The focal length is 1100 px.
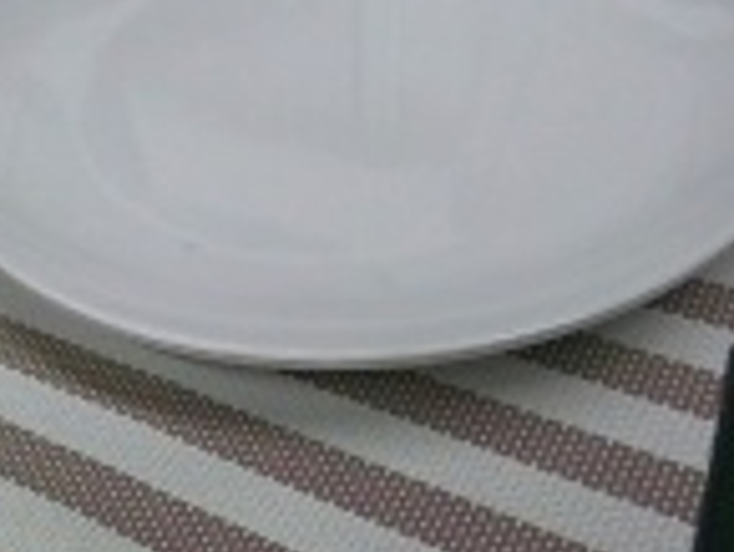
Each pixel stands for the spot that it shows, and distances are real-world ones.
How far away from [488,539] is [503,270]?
0.06 meters

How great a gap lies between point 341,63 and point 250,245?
6.9cm

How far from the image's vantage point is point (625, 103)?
0.27 m

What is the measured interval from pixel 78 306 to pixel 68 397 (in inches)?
0.82

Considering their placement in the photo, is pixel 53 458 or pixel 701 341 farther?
pixel 701 341

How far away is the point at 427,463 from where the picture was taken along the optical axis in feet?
0.66

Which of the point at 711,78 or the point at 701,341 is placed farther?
the point at 711,78

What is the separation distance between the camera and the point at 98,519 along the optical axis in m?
0.19

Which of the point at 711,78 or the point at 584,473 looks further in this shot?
the point at 711,78

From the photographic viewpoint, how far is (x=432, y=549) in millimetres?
189

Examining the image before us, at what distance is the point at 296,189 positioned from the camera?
24.9cm

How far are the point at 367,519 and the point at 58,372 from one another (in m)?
0.07

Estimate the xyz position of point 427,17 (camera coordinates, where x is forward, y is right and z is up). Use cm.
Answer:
(29.5, 1.4, 6.6)

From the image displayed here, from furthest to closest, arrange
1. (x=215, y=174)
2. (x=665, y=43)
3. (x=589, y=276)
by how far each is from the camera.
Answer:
1. (x=665, y=43)
2. (x=215, y=174)
3. (x=589, y=276)

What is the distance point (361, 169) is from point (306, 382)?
0.06 metres

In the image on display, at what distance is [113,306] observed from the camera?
0.21m

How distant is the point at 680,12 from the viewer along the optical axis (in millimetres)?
283

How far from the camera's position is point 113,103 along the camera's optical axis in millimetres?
274

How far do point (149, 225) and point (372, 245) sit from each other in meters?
0.05

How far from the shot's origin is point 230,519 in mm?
193

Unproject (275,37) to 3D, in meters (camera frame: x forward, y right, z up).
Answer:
(0.291, -0.025, 0.062)

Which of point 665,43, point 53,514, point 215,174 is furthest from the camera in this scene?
point 665,43

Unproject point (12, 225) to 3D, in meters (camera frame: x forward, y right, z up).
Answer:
(0.228, -0.076, 0.011)
